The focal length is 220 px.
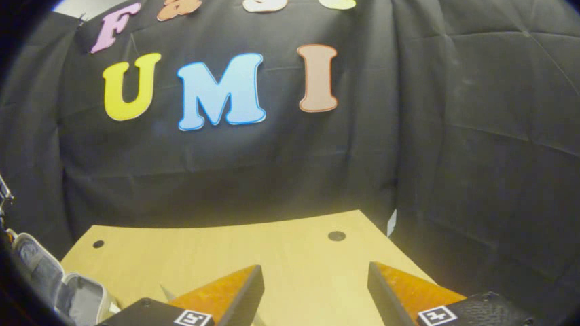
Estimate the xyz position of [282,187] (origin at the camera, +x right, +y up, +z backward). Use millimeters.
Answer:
(-31, -107, -847)

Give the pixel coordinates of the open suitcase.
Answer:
[73,297]

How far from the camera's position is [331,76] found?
810mm

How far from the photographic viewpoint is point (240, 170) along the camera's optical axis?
0.817 metres

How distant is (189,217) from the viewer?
2.652ft

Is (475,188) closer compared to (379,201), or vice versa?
(475,188)

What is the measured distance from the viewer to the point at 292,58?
2.576 ft

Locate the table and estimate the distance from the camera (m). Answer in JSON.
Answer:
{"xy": [301, 257], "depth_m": 0.509}

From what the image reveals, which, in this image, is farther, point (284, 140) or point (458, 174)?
point (284, 140)

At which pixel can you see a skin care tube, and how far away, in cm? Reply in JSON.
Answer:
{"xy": [260, 324], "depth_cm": 30.4}

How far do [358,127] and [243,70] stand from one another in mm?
528

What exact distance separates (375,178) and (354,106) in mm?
354

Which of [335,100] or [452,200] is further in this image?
[335,100]

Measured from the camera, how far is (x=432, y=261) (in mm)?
656

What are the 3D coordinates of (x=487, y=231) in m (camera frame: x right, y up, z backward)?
(0.628, -0.250, -0.451)

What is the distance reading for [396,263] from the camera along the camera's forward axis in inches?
17.17

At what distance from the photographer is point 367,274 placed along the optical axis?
42.2 centimetres

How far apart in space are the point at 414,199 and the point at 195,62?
110.2 centimetres

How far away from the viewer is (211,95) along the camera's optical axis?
0.774m

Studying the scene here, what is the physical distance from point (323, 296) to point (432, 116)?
739 millimetres
